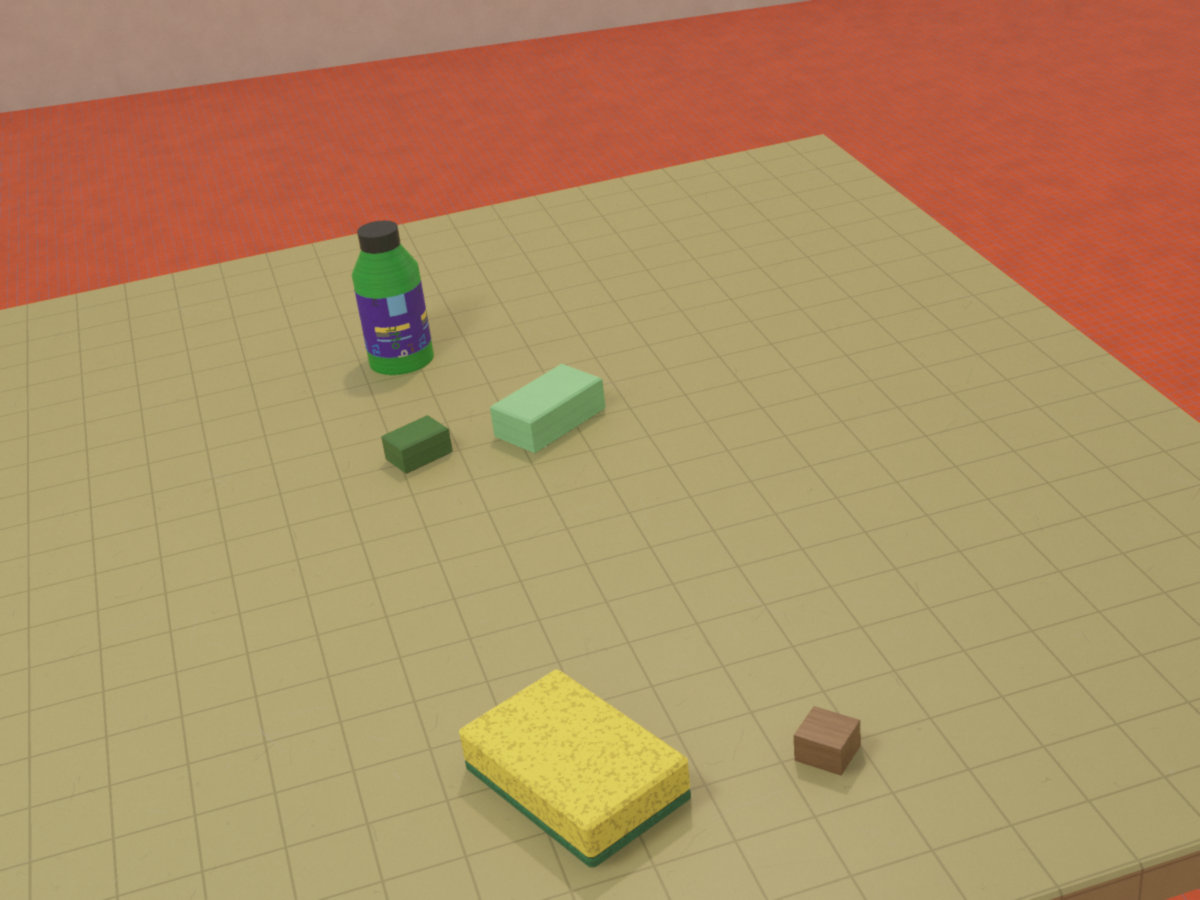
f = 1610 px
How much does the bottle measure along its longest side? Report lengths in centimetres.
11.5 centimeters
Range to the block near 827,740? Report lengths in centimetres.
80.1 centimeters
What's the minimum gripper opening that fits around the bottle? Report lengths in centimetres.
4.8 centimeters
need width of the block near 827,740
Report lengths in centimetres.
3.1 centimeters
